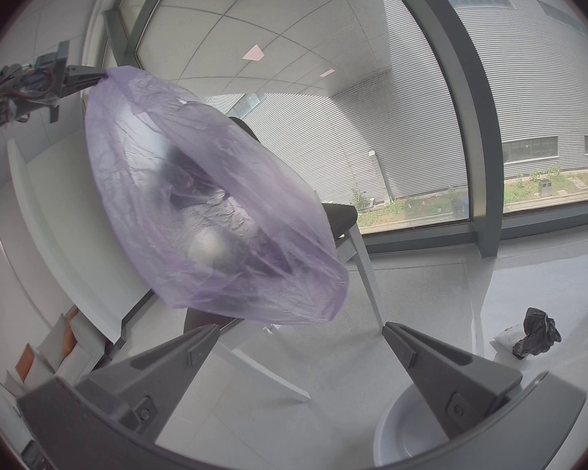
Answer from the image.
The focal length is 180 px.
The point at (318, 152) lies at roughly 729 millimeters from the camera.
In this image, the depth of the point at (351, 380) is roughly 402 millimeters.
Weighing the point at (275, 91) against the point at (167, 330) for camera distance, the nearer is the point at (275, 91).
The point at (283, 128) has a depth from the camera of 730 millimeters.
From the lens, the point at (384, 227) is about 770 millimeters away.
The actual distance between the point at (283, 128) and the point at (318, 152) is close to 198 millimeters.
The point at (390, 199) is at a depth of 697 millimeters.
